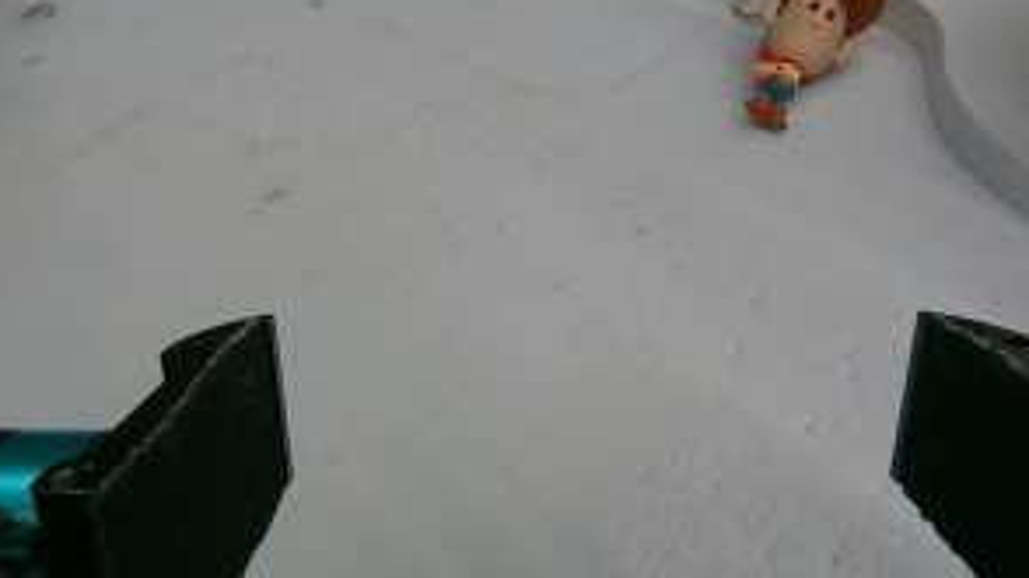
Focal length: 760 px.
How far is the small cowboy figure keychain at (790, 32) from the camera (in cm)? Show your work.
Actual size ≈ 3.4 cm
Edges: (760, 12), (839, 65)
Size in pixels = √((839 - 760)² + (65 - 12)²) = 95 px
Depth = focal length × actual size / size in pixels = 760 × 3.4 / 95 = 27.2 cm
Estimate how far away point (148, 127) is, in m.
0.306
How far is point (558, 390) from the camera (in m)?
0.197
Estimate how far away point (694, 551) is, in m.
0.165
